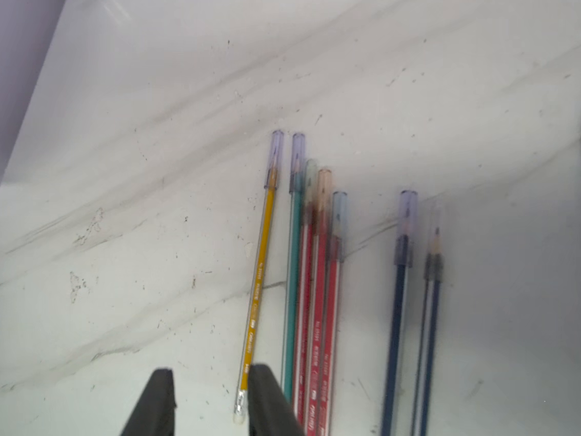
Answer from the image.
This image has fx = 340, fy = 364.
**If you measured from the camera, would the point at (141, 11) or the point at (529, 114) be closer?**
point at (529, 114)

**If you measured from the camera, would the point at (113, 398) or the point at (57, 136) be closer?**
point at (113, 398)

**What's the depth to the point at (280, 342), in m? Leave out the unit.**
0.249

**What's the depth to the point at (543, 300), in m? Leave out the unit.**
0.230

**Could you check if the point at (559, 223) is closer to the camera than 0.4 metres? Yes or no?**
Yes.

